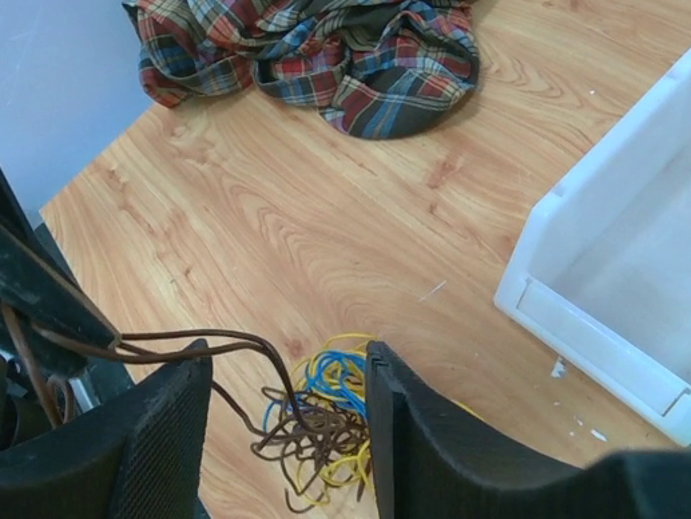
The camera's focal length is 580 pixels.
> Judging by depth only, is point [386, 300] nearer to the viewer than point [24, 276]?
No.
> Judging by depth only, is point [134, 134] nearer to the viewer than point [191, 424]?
No.
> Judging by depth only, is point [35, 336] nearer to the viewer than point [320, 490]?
Yes.
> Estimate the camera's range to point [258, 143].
Maybe 21 inches.
